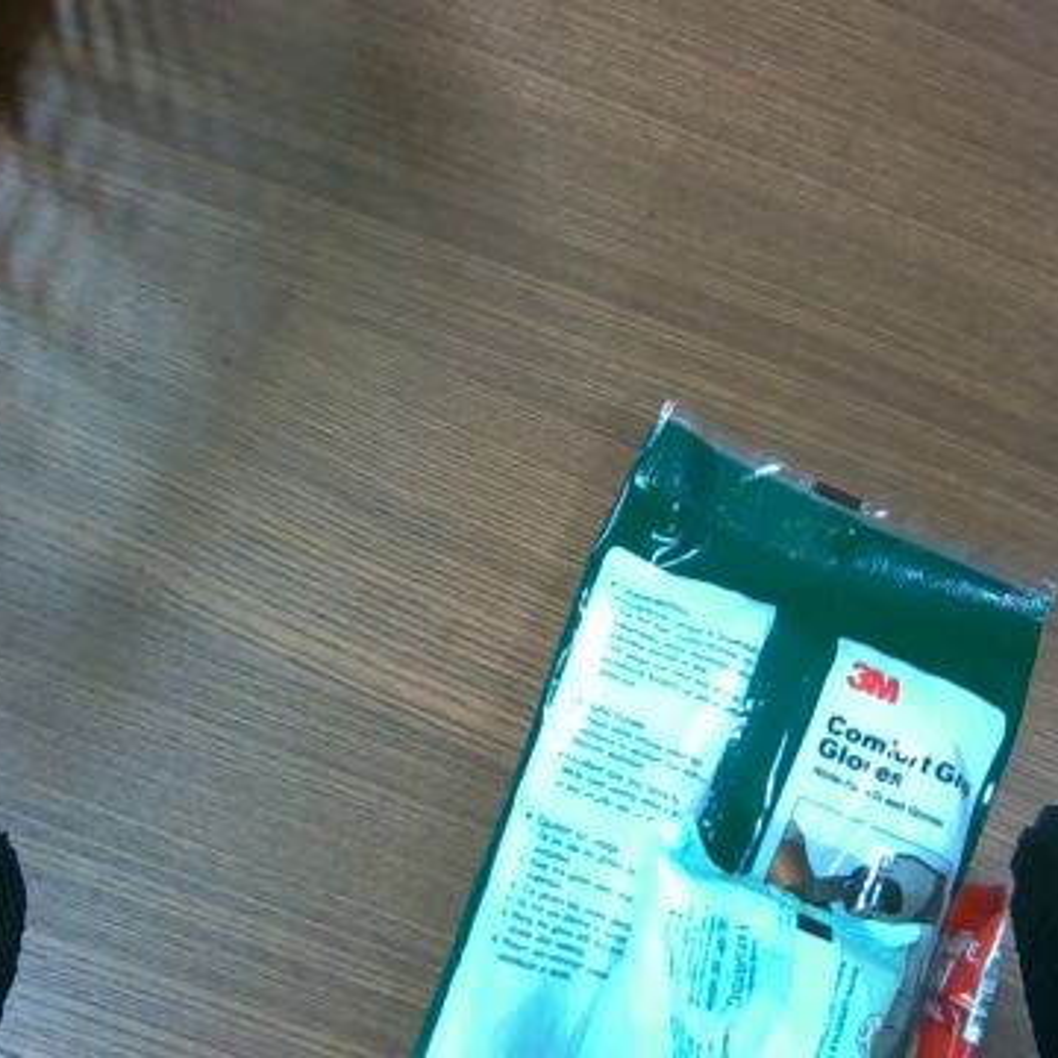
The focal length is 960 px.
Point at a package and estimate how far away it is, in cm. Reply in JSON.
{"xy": [794, 671], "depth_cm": 27.0}
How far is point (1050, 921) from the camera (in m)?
0.083
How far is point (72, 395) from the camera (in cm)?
28.1
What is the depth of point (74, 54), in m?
0.301
